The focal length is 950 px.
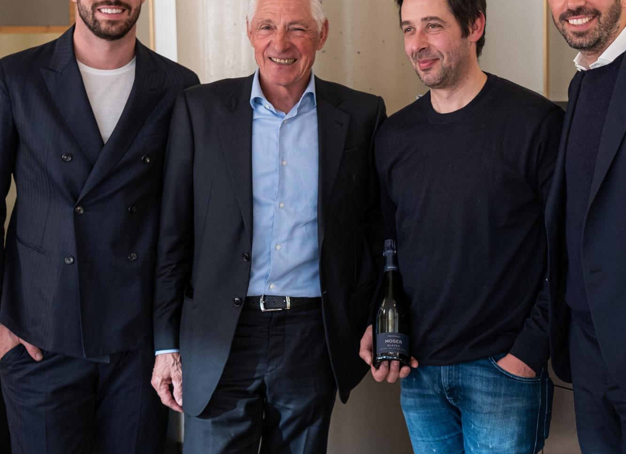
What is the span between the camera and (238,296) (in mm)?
2460

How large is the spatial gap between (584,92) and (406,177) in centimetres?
51

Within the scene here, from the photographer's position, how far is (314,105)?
8.54ft

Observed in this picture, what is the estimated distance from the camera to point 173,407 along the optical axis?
104 inches

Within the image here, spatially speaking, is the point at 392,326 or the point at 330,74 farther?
the point at 330,74

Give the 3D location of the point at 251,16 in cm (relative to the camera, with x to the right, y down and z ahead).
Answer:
(-16, -56, 255)

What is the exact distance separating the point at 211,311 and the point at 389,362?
1.57 feet

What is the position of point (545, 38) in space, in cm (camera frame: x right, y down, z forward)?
(77, -62, 311)

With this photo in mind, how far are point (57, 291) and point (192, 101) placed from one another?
62cm

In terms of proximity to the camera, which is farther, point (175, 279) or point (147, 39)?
point (147, 39)

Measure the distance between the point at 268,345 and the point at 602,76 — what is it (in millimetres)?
1080

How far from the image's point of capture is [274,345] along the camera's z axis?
2.52 meters

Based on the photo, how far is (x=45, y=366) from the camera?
262 cm

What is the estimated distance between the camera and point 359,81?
3.04 metres

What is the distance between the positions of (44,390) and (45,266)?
0.34m

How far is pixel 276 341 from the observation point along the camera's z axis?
8.25ft

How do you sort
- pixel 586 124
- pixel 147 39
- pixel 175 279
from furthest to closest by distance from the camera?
pixel 147 39 → pixel 175 279 → pixel 586 124

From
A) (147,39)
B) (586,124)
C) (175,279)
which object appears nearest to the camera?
(586,124)

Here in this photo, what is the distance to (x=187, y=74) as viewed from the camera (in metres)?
2.76

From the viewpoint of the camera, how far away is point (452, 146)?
2415mm

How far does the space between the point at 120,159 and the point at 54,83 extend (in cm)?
27

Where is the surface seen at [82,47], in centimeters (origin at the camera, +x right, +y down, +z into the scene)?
(-63, -49, 264)

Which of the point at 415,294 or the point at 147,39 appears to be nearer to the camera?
the point at 415,294
